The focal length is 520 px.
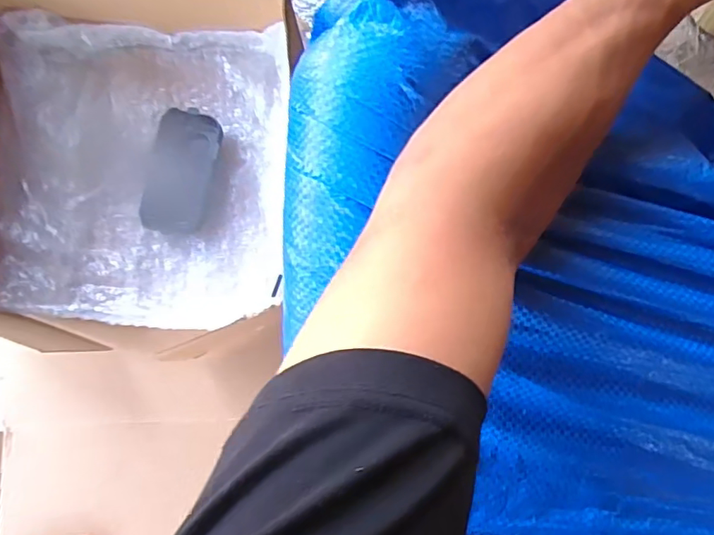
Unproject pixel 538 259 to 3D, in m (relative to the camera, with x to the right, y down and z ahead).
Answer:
(0.101, -0.004, 0.277)

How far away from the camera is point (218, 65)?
0.535 metres

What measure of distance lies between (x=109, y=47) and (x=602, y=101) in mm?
456

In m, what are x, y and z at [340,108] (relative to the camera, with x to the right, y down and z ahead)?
(-0.006, -0.079, 0.275)

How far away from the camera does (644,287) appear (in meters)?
0.280

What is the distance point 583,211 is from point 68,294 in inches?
16.83

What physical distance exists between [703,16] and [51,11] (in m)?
0.608

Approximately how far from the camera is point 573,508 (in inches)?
11.52

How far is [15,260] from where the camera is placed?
50.2 cm

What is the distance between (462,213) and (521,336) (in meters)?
0.121

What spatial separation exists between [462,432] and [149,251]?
41.6cm

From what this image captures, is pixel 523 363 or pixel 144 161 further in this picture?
pixel 144 161

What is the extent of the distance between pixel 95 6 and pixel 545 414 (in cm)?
48.4

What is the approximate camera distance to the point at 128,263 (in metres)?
0.508

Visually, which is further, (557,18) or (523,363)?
(523,363)

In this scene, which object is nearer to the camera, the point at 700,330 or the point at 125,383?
the point at 700,330

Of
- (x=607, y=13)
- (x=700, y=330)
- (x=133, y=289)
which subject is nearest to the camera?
(x=607, y=13)

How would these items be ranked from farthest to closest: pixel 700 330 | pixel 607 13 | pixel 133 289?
pixel 133 289
pixel 700 330
pixel 607 13

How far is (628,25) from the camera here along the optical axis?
250mm

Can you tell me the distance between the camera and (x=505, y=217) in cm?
20.7

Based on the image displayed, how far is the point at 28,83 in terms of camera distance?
1.716ft

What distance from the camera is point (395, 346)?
0.555 feet

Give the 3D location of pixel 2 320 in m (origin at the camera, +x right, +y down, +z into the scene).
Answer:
(-0.262, 0.043, 0.457)
